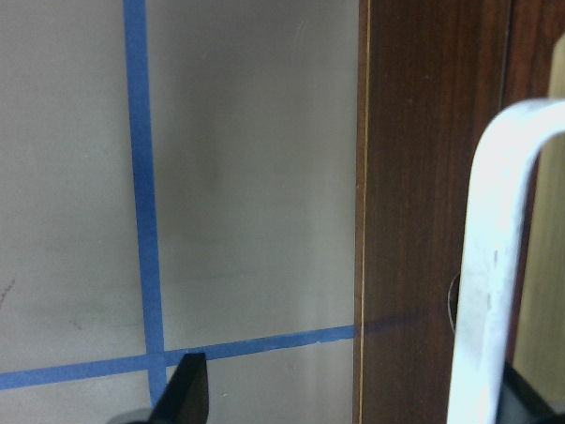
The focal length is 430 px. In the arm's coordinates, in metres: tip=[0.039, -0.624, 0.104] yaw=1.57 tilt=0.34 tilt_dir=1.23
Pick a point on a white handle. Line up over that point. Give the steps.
White handle: at (511, 143)
Going straight down, the gripper lands at: (265, 261)
Gap right in the image ≈ 0.026 m
Gap up in the image ≈ 0.082 m
Image right, in the arm's axes = (cos(yaw), sin(yaw)) = (cos(1.57), sin(1.57)) = (0.001, 1.000)
Image up, in the arm's axes = (-sin(yaw), cos(yaw)) = (-1.000, 0.001)
Move = gap right × image right + gap up × image up = 0.026 × (0.001, 1.000) + 0.082 × (-1.000, 0.001) = (-0.082, 0.026) m
Goal = tip + move = (0.039, -0.624) + (-0.082, 0.026) = (-0.043, -0.598) m
Length of the move = √((-0.082)² + 0.026²) = 0.086 m
Lined up before the move (within 0.02 m)? 0.086 ≥ 0.02, so no
